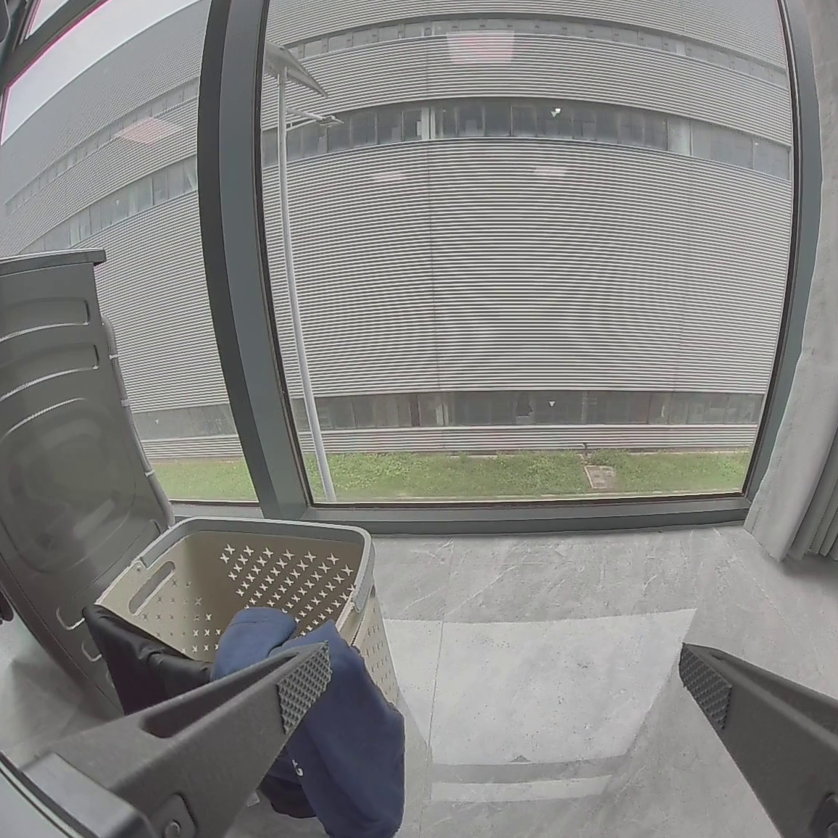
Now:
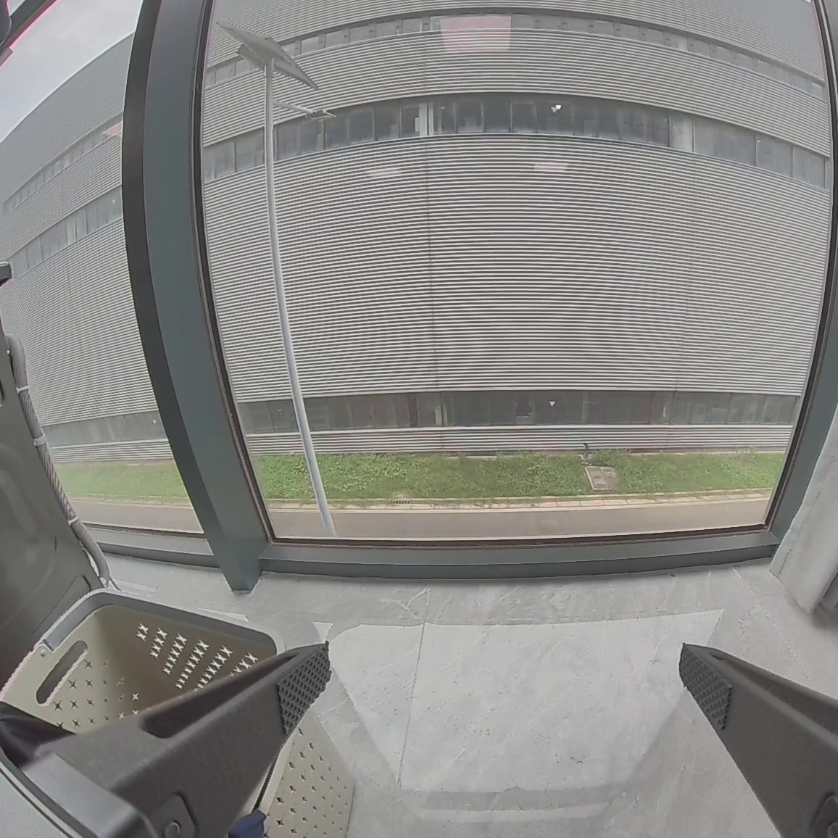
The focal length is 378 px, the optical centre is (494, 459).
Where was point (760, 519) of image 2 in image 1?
[737, 488]
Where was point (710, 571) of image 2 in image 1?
[692, 530]
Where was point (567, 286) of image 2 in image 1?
[566, 290]
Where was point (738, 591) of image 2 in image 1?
[716, 546]
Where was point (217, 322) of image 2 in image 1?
[272, 315]
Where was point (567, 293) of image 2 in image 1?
[566, 295]
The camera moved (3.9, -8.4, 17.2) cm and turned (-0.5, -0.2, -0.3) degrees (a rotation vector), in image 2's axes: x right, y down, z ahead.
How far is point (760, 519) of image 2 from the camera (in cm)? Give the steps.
Same point in image 1: (737, 488)
Lens distortion: too large to triangulate
Estimated depth ≈ 96.3 cm
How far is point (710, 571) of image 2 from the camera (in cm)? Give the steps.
Same point in image 1: (692, 530)
Lens distortion: too large to triangulate
Estimated depth ≈ 89.0 cm
